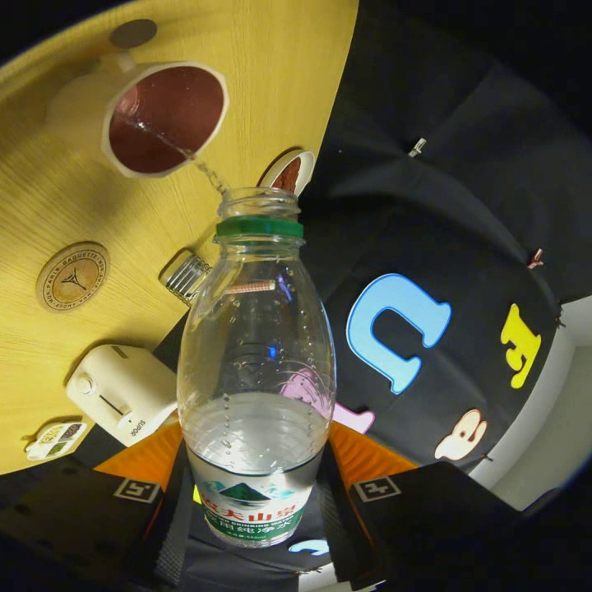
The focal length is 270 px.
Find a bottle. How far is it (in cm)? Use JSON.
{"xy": [255, 362], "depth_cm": 8.7}
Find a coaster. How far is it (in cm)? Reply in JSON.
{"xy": [74, 276], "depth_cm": 24.3}
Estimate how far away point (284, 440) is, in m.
0.09
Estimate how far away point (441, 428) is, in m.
0.63
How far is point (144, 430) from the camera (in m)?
0.31
